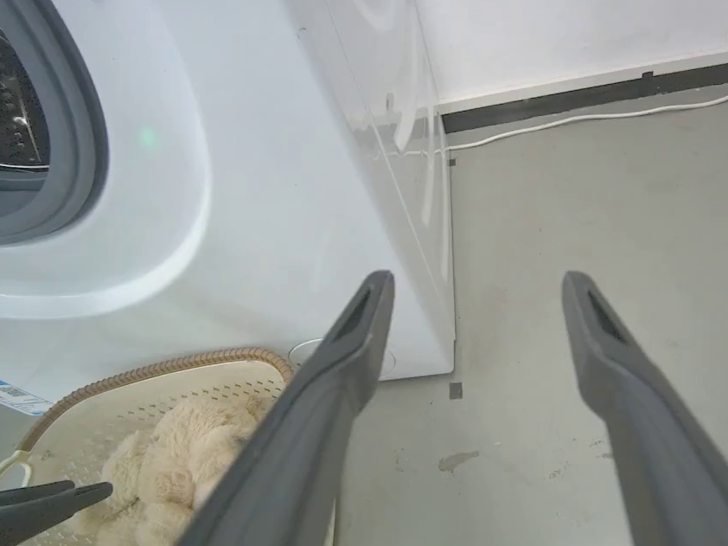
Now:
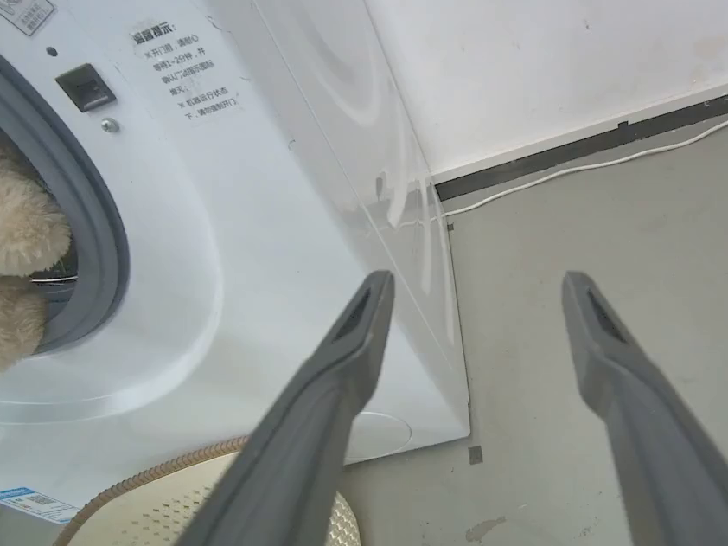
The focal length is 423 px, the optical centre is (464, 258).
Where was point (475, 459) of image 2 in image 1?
[455, 394]
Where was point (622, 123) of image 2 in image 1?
[646, 73]
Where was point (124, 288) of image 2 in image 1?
[102, 180]
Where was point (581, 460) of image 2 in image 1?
[559, 408]
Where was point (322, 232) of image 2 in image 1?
[325, 142]
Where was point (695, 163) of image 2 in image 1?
[715, 127]
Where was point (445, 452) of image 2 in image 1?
[427, 385]
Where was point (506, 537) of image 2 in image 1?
[477, 471]
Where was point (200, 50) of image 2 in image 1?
out of view
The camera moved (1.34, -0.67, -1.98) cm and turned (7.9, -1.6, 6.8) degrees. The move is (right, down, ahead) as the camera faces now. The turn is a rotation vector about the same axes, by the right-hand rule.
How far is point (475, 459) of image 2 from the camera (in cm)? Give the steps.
In image 1: (455, 394)
Lens distortion: small
Corrected for the turn = (455, 394) rotated by (-7.9, 1.6, -6.8) degrees = (487, 461)
Shift in x = 487 − 475 = 12 px
Pixels from centre = 487 − 464 = 23 px
Depth = (focal length × move right − pixels from centre × move ahead) ÷ shift = (423 × 1.34 − 23 × (-1.98)) ÷ 12 = (566.82 − (-45.54)) ÷ 12 = 612.36 ÷ 12 = 51.0 cm
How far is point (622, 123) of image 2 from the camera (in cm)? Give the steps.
In image 1: (646, 73)
Lens distortion: small
Corrected for the turn = (646, 73) rotated by (-7.9, 1.6, -6.8) degrees = (631, 117)
Shift in x = 631 − 622 = 9 px, too small to triangulate
Depth ≈ 81.6 cm
